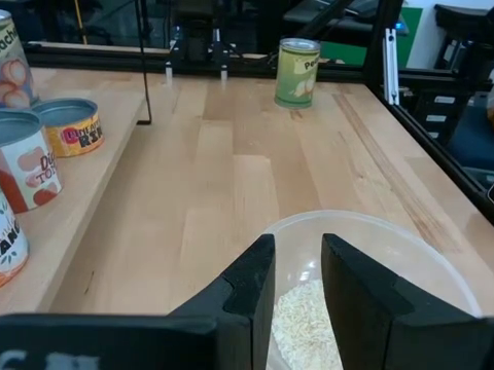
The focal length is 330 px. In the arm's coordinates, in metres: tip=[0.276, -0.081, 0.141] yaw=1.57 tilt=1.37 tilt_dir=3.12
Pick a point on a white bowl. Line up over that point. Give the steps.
White bowl: pixel (400, 251)
Spot straight below the gripper: below the image
Offset right in the image ≈ 0.107 m
Offset up in the image ≈ 0.114 m
Image right, in the arm's axes = (cos(yaw), sin(yaw)) = (cos(1.57), sin(1.57)) = (0.001, 1.000)
Image up, in the arm's axes = (-sin(yaw), cos(yaw)) = (-1.000, 0.001)
Move = offset right × image right + offset up × image up = 0.107 × (0.001, 1.000) + 0.114 × (-1.000, 0.001) = (-0.114, 0.107) m
New position = tip + move = (0.276, -0.081) + (-0.114, 0.107) = (0.162, 0.026) m
Length of the move = √((-0.114)² + 0.107²) = 0.156 m
Lined up already (within 0.02 m)? 0.156 ≥ 0.02, so no
